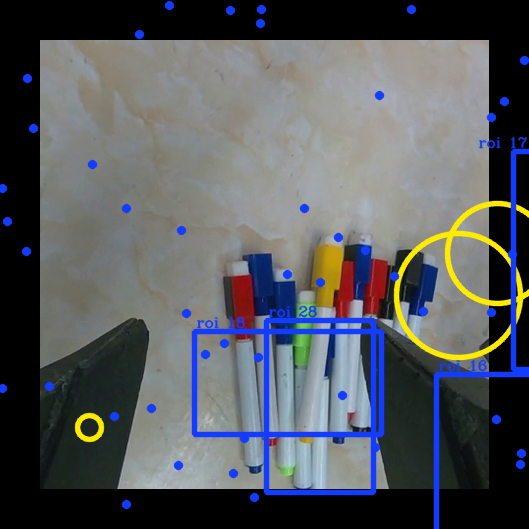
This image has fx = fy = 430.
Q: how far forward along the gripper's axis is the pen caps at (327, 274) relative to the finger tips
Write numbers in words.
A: seven centimetres
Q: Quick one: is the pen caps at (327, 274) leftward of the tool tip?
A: no
